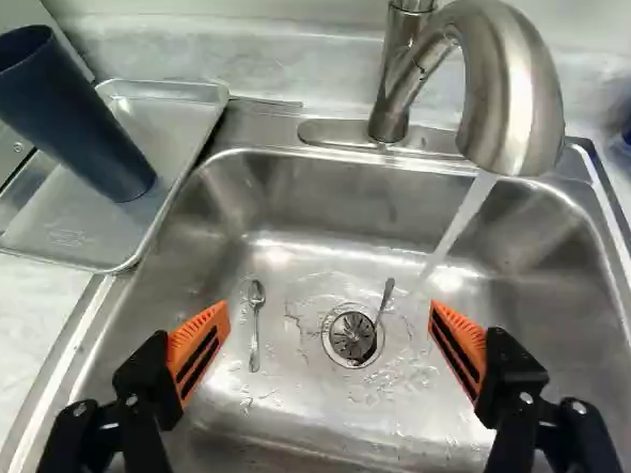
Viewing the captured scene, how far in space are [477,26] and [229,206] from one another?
382 millimetres

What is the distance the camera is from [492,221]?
0.382 metres

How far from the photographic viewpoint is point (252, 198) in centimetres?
44.8

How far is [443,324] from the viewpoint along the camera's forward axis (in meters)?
0.151

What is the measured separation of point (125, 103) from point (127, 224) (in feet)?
0.855

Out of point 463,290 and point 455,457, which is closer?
point 455,457

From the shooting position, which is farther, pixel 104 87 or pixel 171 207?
pixel 104 87

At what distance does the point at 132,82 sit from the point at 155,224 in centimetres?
31.1

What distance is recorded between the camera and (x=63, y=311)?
11.00 inches

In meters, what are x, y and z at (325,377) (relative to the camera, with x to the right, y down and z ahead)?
(0.016, 0.240, 0.419)

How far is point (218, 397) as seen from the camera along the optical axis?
0.404 metres

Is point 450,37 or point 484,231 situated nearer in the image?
point 450,37

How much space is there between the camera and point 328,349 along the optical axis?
17.38 inches

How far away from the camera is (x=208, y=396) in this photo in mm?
403

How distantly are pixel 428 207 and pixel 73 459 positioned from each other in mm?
426

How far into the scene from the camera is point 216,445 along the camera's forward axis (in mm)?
360

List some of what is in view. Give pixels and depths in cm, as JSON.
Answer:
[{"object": "faucet", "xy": [510, 84], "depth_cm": 12.3}, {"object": "drain", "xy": [352, 334], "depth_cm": 45.1}, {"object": "metal tray", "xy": [66, 233], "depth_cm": 31.7}, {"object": "dark blue cup", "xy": [66, 115], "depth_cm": 24.2}]

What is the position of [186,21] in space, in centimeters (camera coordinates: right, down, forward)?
(-18.7, -31.2, 38.5)
